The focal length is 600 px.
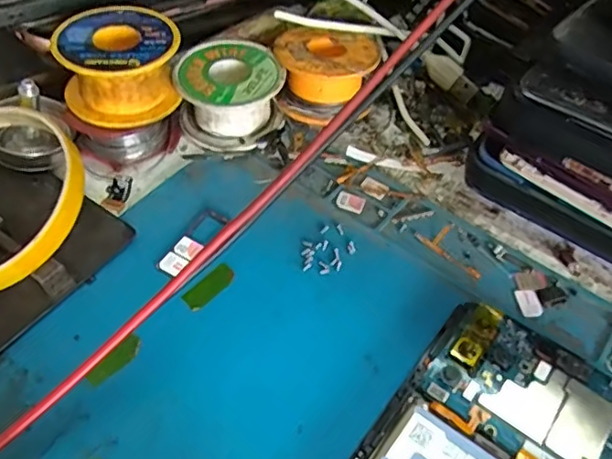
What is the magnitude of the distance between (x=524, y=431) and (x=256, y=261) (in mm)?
121

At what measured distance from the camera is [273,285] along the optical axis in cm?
24.7

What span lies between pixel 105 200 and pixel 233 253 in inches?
2.73

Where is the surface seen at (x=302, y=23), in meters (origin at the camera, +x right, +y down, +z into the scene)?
(-0.002, -0.107, 0.310)

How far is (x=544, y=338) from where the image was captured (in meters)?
0.231

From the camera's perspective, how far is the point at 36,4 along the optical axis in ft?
0.933

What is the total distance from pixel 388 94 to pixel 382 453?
195mm

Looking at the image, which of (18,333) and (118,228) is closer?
(18,333)

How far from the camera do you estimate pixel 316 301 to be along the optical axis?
0.802 ft

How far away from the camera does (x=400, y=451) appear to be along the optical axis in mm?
198

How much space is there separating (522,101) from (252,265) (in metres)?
0.126

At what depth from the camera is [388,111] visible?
32.0 centimetres

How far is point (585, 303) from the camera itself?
0.816 feet

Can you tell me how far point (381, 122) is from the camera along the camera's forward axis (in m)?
0.316

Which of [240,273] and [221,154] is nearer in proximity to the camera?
[240,273]

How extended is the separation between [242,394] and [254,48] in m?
0.173

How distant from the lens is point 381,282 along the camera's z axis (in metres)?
0.251

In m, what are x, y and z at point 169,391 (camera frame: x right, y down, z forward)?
(-0.050, 0.059, 0.217)

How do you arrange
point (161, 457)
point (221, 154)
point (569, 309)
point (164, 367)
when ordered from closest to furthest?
point (161, 457) < point (164, 367) < point (569, 309) < point (221, 154)

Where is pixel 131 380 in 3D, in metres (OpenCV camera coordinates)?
(-0.064, 0.055, 0.219)

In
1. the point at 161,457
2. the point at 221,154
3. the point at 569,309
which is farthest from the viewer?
the point at 221,154

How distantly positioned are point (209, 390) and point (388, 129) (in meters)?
0.167
